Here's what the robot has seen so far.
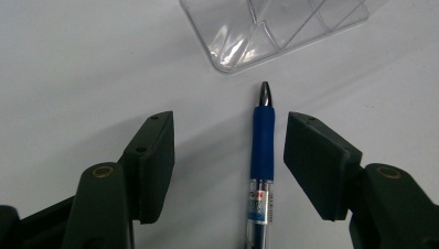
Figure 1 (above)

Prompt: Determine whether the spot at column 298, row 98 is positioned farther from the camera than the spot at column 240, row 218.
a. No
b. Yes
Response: b

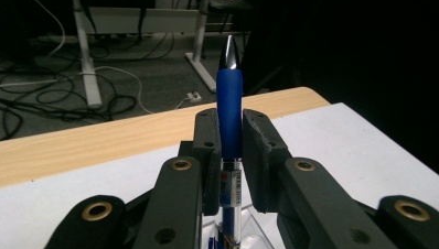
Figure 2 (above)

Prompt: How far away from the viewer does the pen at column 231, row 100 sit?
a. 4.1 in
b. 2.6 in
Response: a

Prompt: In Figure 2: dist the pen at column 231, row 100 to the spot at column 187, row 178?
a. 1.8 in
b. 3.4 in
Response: a

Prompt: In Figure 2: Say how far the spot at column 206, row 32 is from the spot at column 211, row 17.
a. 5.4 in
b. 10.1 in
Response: a

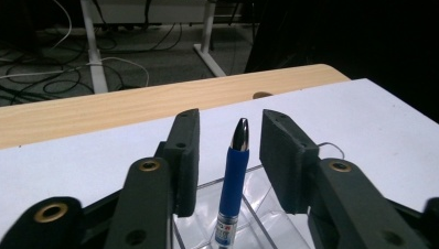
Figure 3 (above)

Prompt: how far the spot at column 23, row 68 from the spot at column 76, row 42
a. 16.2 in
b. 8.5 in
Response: a

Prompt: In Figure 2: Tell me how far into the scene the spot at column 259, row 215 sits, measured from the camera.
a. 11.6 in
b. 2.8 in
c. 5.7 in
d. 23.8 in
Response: a

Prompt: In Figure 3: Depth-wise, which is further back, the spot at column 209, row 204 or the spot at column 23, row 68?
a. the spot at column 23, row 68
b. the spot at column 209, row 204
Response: a

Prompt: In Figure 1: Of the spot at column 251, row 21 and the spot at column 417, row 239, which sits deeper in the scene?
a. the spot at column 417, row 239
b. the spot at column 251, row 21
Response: b

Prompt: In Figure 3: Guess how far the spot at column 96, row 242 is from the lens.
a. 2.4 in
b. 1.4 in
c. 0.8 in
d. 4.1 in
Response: a

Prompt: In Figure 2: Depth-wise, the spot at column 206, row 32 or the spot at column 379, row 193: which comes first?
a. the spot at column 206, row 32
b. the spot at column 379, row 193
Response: b

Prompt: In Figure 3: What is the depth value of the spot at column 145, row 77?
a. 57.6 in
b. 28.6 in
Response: a

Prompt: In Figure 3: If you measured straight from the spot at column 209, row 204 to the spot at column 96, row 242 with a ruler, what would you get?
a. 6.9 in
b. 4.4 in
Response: a

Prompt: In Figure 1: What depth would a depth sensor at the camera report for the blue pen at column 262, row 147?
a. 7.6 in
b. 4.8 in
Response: b

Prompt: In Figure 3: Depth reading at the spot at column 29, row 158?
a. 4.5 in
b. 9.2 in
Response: b

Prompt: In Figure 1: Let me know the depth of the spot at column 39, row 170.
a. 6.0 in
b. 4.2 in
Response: b

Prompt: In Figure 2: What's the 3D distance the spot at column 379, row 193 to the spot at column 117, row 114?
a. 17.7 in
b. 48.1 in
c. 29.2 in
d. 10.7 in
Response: b

